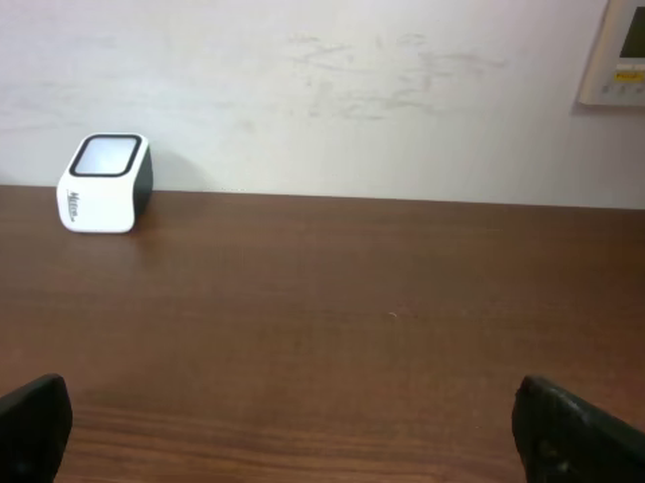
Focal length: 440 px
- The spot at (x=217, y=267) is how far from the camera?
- The spot at (x=217, y=267) is at a depth of 45.7 centimeters.
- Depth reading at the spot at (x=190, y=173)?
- The spot at (x=190, y=173) appears at a camera distance of 62.4 centimeters.
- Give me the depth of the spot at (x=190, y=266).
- The camera sees the spot at (x=190, y=266) at a depth of 45.4 centimeters.
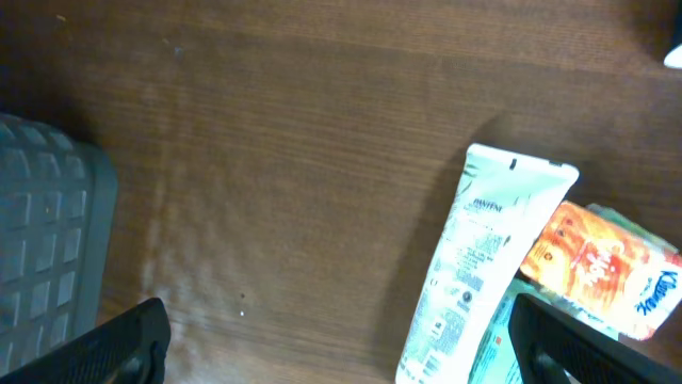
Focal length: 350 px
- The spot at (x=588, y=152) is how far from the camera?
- The spot at (x=588, y=152) is at a depth of 25.7 centimeters.
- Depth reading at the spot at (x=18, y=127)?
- The spot at (x=18, y=127) appears at a camera distance of 24.0 centimeters.
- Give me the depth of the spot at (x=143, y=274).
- The camera sees the spot at (x=143, y=274) at a depth of 32.5 centimeters.
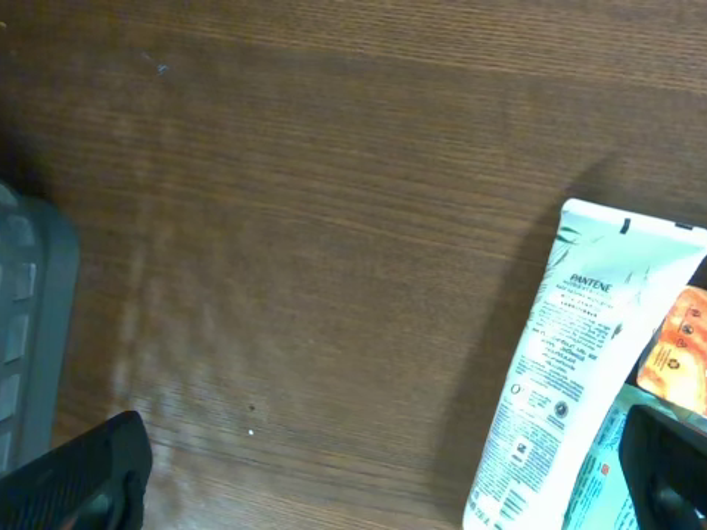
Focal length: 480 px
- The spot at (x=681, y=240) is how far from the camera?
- The spot at (x=681, y=240) is at a depth of 20.7 centimeters.
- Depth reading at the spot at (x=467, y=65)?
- The spot at (x=467, y=65) appears at a camera distance of 27.4 centimeters.
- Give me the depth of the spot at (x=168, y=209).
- The camera sees the spot at (x=168, y=209) at a depth of 32.5 centimeters.
